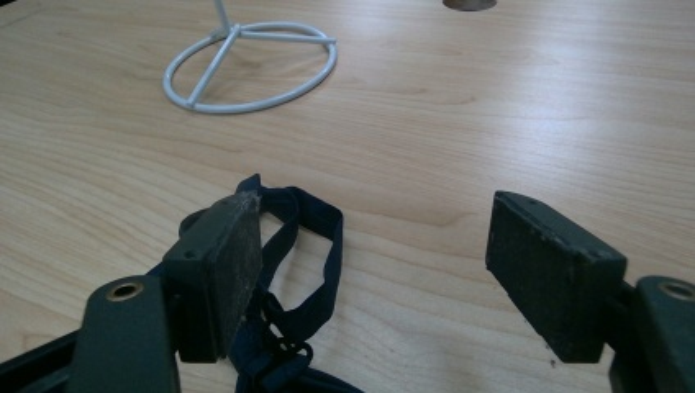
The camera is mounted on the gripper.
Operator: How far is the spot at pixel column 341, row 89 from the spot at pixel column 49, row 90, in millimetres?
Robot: Looks like 241 mm.
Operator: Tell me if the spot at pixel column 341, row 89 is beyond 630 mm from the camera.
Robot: no
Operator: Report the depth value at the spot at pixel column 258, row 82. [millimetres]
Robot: Looks like 268 mm.
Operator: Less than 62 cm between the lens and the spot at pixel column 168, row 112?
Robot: yes
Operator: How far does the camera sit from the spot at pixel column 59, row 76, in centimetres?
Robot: Roughly 30 cm.
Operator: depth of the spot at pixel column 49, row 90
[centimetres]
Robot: Looks like 29 cm.
